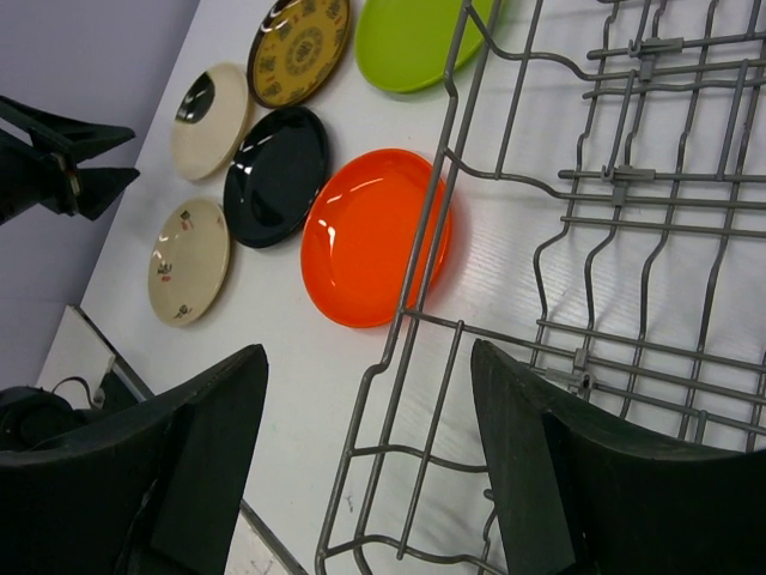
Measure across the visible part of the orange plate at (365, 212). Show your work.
Physical size ≈ 14.8 cm
Edges: (336, 321), (381, 150)
Apparent size = √((381 - 336)² + (321 - 150)²) = 177 px
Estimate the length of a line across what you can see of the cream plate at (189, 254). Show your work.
Physical size ≈ 15.0 cm
Edges: (168, 324), (209, 200)
Apparent size = √((209 - 168)² + (324 - 200)²) = 131 px
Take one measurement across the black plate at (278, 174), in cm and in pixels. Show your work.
Physical size ≈ 14.8 cm
Edges: (240, 242), (310, 111)
Apparent size = √((310 - 240)² + (242 - 111)²) = 149 px
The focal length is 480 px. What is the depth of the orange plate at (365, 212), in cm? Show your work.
Depth = focal length × physical size / apparent size = 480 × 14.8 / 177 = 40.1 cm
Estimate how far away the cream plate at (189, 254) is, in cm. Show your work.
Depth = focal length × physical size / apparent size = 480 × 15.0 / 131 = 55.0 cm
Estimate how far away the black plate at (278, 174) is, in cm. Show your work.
Depth = focal length × physical size / apparent size = 480 × 14.8 / 149 = 47.7 cm
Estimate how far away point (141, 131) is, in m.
0.703
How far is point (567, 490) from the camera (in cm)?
7.1
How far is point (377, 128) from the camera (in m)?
0.425
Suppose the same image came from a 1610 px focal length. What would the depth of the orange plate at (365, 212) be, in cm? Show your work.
Depth = focal length × physical size / apparent size = 1610 × 14.8 / 177 = 134.6 cm
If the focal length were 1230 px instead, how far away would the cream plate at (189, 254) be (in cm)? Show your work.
Depth = focal length × physical size / apparent size = 1230 × 15.0 / 131 = 140.8 cm
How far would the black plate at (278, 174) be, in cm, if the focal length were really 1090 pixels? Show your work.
Depth = focal length × physical size / apparent size = 1090 × 14.8 / 149 = 108.3 cm
